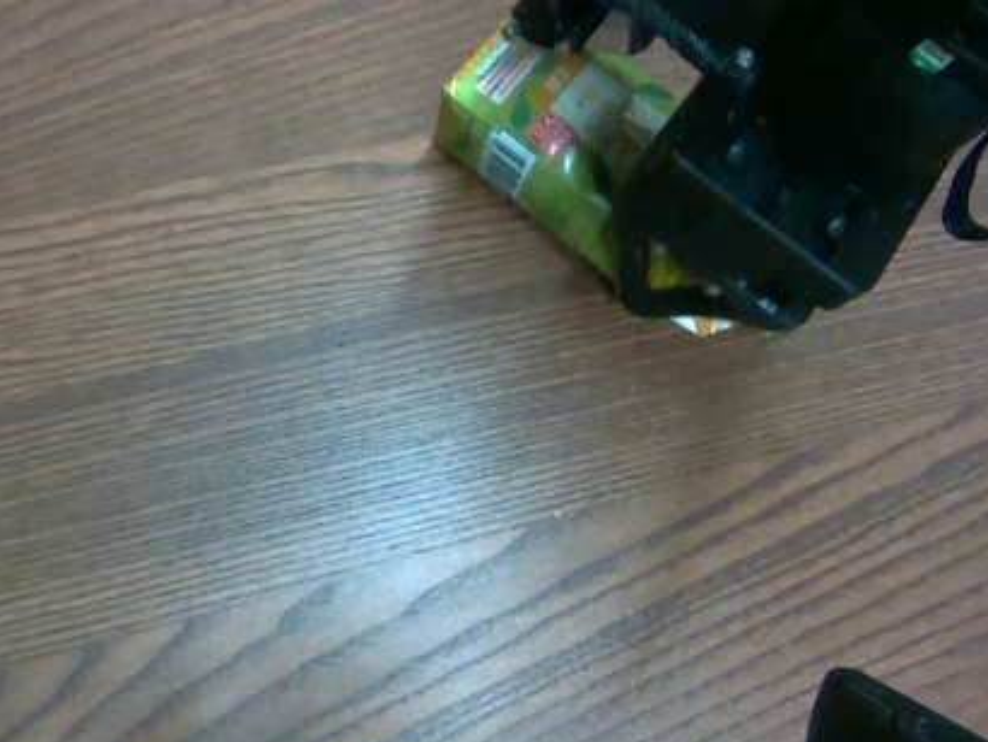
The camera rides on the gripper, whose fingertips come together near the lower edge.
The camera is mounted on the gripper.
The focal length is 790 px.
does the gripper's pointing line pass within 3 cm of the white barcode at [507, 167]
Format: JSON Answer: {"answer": false}
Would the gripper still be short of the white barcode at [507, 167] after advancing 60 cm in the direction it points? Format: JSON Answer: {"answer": false}
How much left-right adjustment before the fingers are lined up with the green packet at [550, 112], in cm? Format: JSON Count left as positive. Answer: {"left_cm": -6.0}
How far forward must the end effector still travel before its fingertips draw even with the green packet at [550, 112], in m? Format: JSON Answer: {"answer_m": 0.232}
